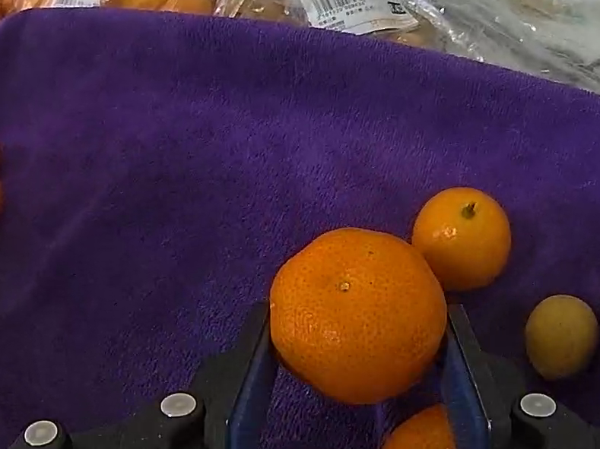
On which side should I place a label so it sits over the smaller orange near (460,230), left or right?
a. right
b. left
a. right

With x increasing to the right across the image, is the x-coordinate of the large orange near (358,302) less than that of the smaller orange near (460,230)?
a. yes
b. no
a. yes

